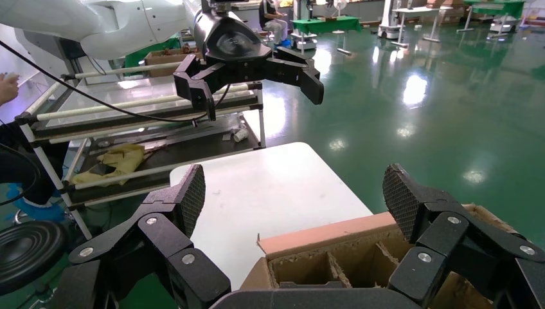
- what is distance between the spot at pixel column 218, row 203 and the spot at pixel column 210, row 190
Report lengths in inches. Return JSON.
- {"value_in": 3.1}
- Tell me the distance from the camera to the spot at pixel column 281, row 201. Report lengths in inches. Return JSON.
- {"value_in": 36.0}
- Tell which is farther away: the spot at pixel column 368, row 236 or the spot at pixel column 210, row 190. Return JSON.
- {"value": "spot at pixel column 210, row 190"}
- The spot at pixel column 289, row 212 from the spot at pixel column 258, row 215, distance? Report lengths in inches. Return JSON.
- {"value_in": 3.9}
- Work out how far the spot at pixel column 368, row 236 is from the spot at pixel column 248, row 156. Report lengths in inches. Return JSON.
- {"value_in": 29.9}
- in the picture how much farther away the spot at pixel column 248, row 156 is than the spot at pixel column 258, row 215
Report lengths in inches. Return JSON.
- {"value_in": 11.0}
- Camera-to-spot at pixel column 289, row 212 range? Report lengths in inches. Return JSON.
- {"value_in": 34.3}
